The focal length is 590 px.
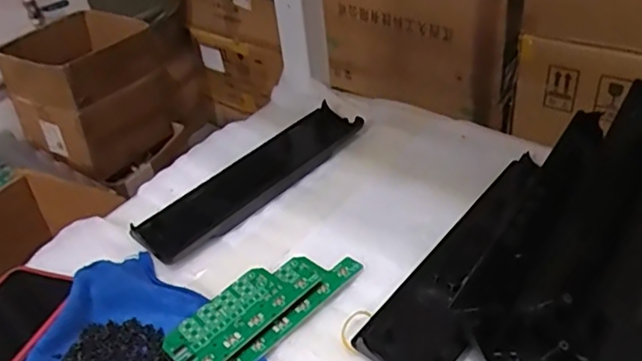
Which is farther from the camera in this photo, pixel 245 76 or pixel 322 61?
pixel 245 76

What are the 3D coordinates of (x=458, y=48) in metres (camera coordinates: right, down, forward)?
(0.308, -0.296, 1.318)

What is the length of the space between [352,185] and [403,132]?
98 millimetres

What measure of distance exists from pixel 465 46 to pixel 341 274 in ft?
3.187

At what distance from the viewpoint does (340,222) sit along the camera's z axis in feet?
1.698

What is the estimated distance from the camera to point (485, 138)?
0.578m

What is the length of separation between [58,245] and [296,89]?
1.005 ft

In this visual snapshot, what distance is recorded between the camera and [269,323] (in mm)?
424

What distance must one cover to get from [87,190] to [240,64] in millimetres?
786

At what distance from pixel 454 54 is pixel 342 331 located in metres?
1.031

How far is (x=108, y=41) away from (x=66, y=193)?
2.389 feet

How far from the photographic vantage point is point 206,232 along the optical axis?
505 millimetres

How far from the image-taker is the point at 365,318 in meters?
0.427

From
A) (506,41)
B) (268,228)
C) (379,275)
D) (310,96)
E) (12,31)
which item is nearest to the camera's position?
(379,275)

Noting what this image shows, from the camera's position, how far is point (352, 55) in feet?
5.101

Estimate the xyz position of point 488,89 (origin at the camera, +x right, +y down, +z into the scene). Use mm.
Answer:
(382, -207, 1334)

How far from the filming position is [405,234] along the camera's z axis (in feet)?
1.608

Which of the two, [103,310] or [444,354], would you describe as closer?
[444,354]

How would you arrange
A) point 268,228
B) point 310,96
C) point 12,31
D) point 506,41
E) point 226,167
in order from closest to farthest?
point 268,228 → point 226,167 → point 310,96 → point 506,41 → point 12,31

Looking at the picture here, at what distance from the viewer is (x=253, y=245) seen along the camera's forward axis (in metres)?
0.507

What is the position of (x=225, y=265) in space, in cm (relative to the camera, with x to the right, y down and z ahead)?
(-8.1, 7.2, 49.6)

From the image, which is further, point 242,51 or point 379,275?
point 242,51

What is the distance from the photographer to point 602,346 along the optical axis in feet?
1.130
